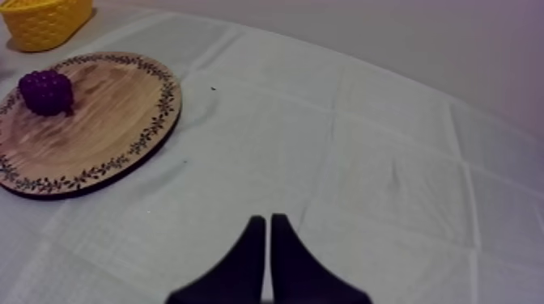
From where the picture was taken, point (x=517, y=158) is about 0.493 meters away.
The distance from point (x=290, y=245) to point (x=30, y=247) is 0.267 meters.
The 3D distance between point (x=367, y=165) and point (x=517, y=158) comes to 0.374 meters.
The z-distance from the camera to point (x=103, y=37) is 0.473 meters.
A straight line from point (x=260, y=103) to point (x=226, y=279) would be 0.369 meters long.
Measured from the camera, point (x=367, y=165) is 0.385 meters away.
Point (x=260, y=103) appears at a camera distance of 0.426 meters.
The distance from the camera to point (x=30, y=247) is 0.211 meters.
